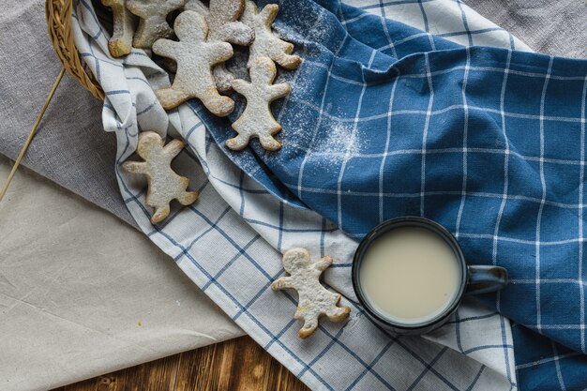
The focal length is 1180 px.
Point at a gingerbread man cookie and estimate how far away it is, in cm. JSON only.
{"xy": [194, 65], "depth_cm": 92.9}
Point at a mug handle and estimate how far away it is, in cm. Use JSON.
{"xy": [485, 278], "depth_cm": 86.0}
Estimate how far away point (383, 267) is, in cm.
87.8
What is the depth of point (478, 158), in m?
0.90
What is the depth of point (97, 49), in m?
0.92
